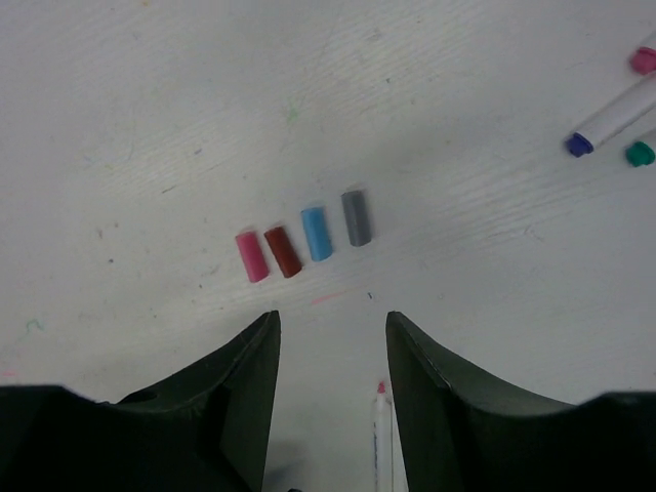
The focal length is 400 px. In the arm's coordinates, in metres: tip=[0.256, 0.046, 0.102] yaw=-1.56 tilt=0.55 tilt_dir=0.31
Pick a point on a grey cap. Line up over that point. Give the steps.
Grey cap: at (354, 202)
Where the gripper would land: (360, 231)
Gap right in the picture ≈ -0.005 m
Gap up in the picture ≈ 0.016 m
Picture right, in the arm's axes = (cos(yaw), sin(yaw)) = (cos(-1.56), sin(-1.56)) = (0.011, -1.000)
Picture up, in the arm's axes = (-sin(yaw), cos(yaw)) = (1.000, 0.011)
Move = gap right * picture right + gap up * picture up = -0.005 * (0.011, -1.000) + 0.016 * (1.000, 0.011) = (0.016, 0.005) m
Goal = tip + move = (0.256, 0.046) + (0.016, 0.005) = (0.272, 0.051) m
Length of the move = sqrt(0.016^2 + 0.005^2) = 0.017 m
Lined up before the move (within 0.02 m)? 0.017 < 0.02, so yes
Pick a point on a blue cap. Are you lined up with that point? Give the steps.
Blue cap: at (577, 146)
Where the gripper would land: (360, 231)
Gap right in the picture ≈ 0.108 m
Gap up in the picture ≈ 0.050 m
Picture right, in the arm's axes = (cos(yaw), sin(yaw)) = (cos(-1.56), sin(-1.56)) = (0.011, -1.000)
Picture up, in the arm's axes = (-sin(yaw), cos(yaw)) = (1.000, 0.011)
Move = gap right * picture right + gap up * picture up = 0.108 * (0.011, -1.000) + 0.050 * (1.000, 0.011) = (0.051, -0.107) m
Goal = tip + move = (0.256, 0.046) + (0.051, -0.107) = (0.307, -0.061) m
Length of the move = sqrt(0.051^2 + (-0.107)^2) = 0.119 m
Lined up (within 0.02 m)? 0.119 >= 0.02, so no
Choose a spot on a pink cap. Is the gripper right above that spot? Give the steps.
Pink cap: at (251, 253)
Where the gripper would land: (360, 231)
Gap right in the picture ≈ -0.068 m
Gap up in the picture ≈ -0.018 m
Picture right, in the arm's axes = (cos(yaw), sin(yaw)) = (cos(-1.56), sin(-1.56)) = (0.011, -1.000)
Picture up, in the arm's axes = (-sin(yaw), cos(yaw)) = (1.000, 0.011)
Move = gap right * picture right + gap up * picture up = -0.068 * (0.011, -1.000) + (-0.018) * (1.000, 0.011) = (-0.019, 0.068) m
Goal = tip + move = (0.256, 0.046) + (-0.019, 0.068) = (0.237, 0.114) m
Length of the move = sqrt((-0.019)^2 + 0.068^2) = 0.071 m
Lined up (within 0.02 m)? 0.071 >= 0.02, so no
